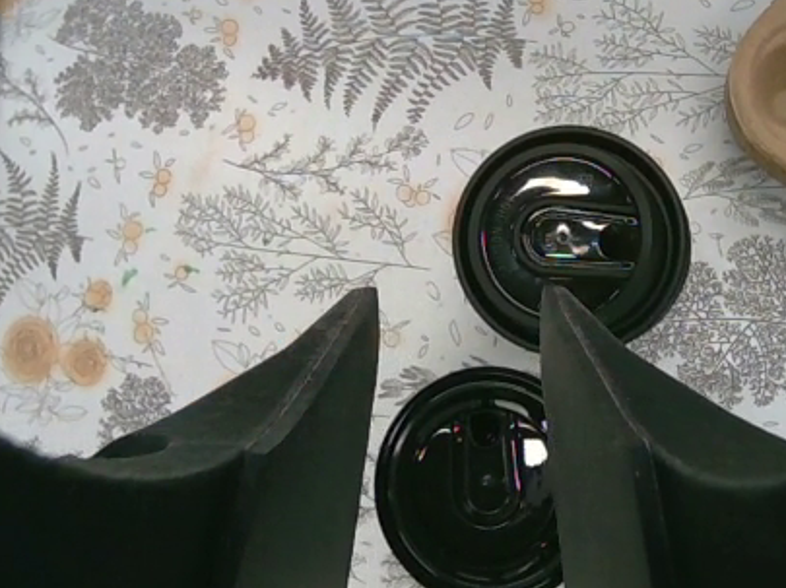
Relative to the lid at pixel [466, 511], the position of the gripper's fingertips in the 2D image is higher.
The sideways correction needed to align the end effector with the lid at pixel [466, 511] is 0.2 cm right.
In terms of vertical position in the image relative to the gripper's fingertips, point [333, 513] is further down.
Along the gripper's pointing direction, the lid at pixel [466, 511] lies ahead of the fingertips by 2.3 cm.
